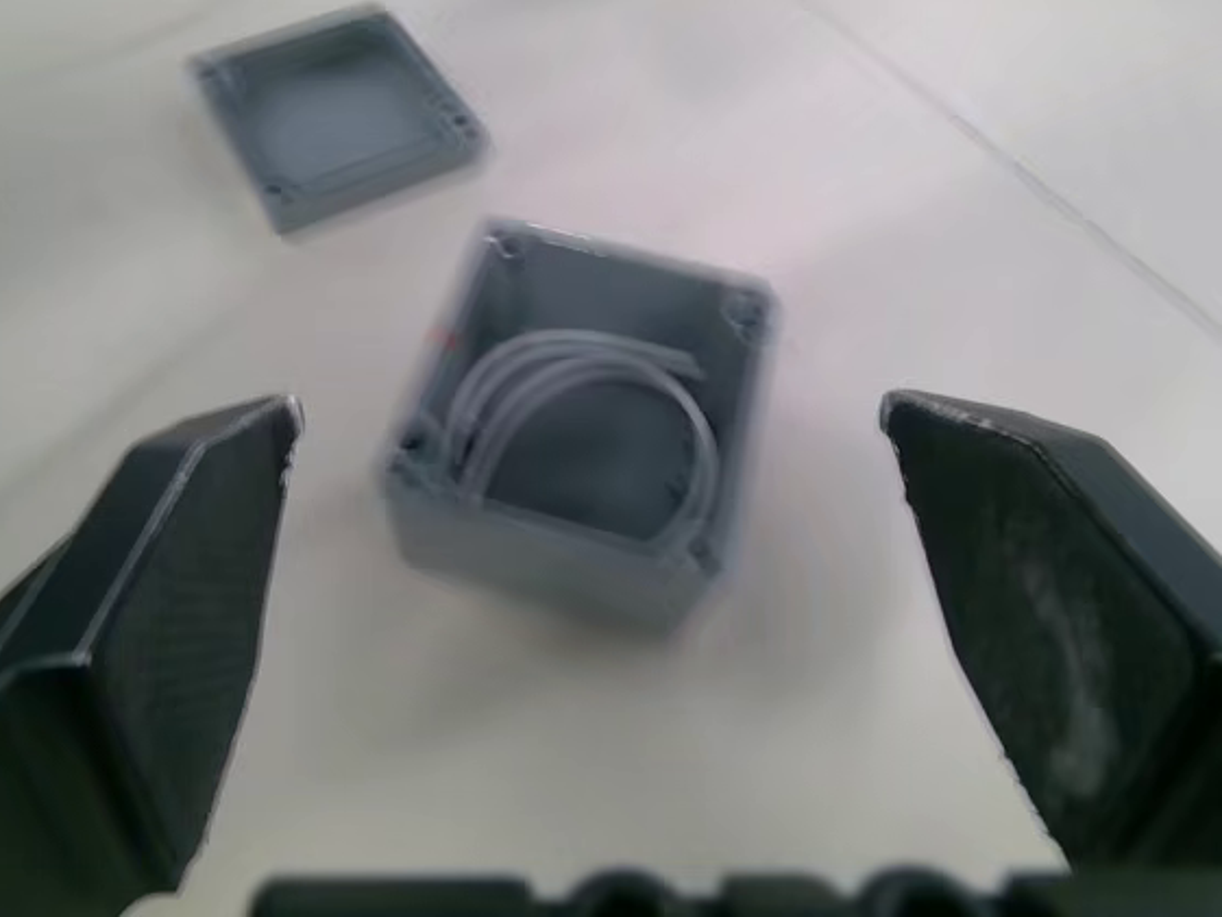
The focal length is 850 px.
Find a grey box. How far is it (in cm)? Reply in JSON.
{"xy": [615, 436], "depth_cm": 20.2}
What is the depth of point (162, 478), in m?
0.071
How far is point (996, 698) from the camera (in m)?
0.079
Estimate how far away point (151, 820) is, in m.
0.064
